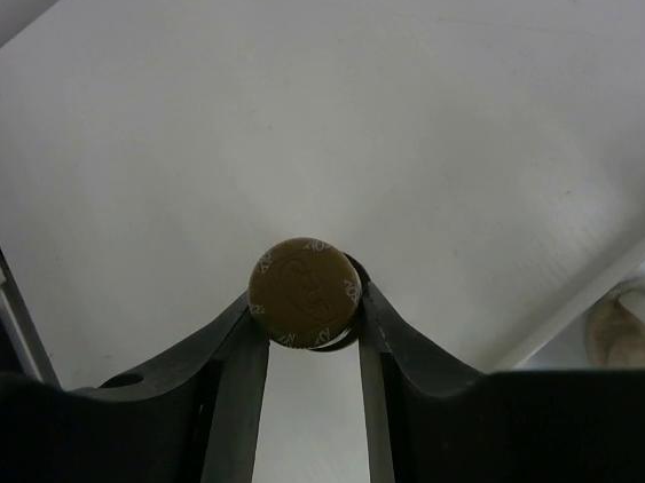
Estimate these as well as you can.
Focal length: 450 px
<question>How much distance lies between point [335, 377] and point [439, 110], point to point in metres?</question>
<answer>~0.165 meters</answer>
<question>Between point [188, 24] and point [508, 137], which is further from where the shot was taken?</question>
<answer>Point [188, 24]</answer>
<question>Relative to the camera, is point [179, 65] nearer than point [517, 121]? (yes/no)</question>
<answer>No</answer>
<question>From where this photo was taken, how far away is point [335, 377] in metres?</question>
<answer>~0.256 meters</answer>
